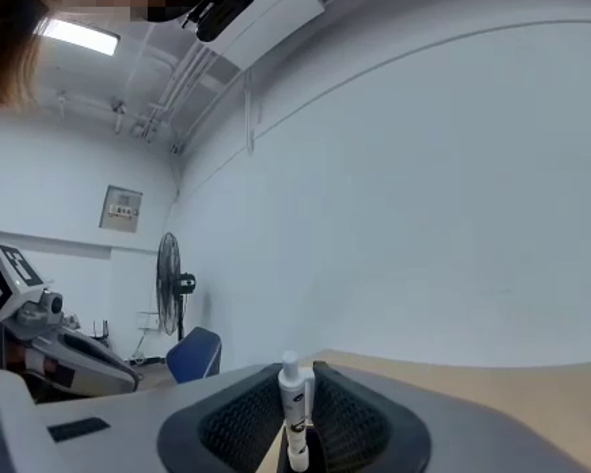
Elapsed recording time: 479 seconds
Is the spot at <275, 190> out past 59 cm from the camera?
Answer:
yep
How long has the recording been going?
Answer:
It has been going for 479 seconds.
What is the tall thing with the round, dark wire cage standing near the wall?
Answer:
It is a standing electric fan.
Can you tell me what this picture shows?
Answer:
A gripper with dark, textured fingers is at a white marker in a white-walled room, with a fan, a blue chair and some machinery in the background.
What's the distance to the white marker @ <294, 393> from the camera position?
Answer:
about 8.3 cm
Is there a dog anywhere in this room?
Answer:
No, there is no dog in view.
